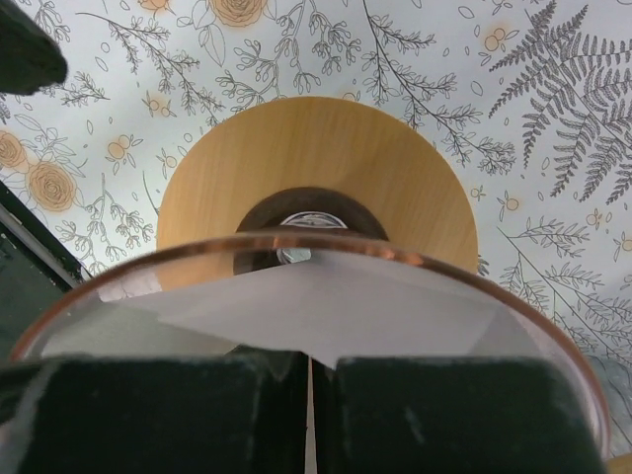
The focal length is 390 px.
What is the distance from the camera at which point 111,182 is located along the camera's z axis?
0.293m

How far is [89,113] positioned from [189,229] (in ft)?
0.663

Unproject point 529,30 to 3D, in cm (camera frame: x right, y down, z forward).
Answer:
(13.2, -12.7, 23.4)

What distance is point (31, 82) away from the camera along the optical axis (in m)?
0.066

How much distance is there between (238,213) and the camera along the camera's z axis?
5.37 inches

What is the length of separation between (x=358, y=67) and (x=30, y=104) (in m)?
0.238

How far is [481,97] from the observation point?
0.249m

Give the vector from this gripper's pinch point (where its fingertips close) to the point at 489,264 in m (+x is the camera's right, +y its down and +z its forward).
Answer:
(0.132, 0.001, 0.136)

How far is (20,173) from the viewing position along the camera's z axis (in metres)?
0.298

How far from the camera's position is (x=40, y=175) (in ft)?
0.973

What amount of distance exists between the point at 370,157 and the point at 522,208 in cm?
19.0

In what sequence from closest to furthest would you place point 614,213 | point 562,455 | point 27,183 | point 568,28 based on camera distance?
1. point 562,455
2. point 568,28
3. point 614,213
4. point 27,183

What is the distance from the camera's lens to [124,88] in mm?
269

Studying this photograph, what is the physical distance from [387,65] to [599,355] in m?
0.275

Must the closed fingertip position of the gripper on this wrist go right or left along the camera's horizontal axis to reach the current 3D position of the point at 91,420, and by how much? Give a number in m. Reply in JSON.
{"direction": "left", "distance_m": 0.016}

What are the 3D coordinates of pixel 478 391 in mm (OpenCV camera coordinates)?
(14, 13, 32)

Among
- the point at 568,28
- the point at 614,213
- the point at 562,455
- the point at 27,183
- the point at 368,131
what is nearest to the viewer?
the point at 562,455

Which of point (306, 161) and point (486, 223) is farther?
point (486, 223)

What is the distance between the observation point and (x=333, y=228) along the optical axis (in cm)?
13.9

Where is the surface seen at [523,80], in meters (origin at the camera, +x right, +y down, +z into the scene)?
(0.133, -0.100, 0.244)

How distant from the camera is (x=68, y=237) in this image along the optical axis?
0.312 meters

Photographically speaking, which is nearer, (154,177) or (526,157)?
(526,157)

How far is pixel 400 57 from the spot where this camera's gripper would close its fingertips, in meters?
0.174

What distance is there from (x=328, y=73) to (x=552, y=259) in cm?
20.7

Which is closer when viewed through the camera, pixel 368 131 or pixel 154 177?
pixel 368 131

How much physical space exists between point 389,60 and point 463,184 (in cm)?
9.7

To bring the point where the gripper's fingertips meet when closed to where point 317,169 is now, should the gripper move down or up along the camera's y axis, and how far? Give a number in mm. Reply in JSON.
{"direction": "up", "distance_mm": 41}
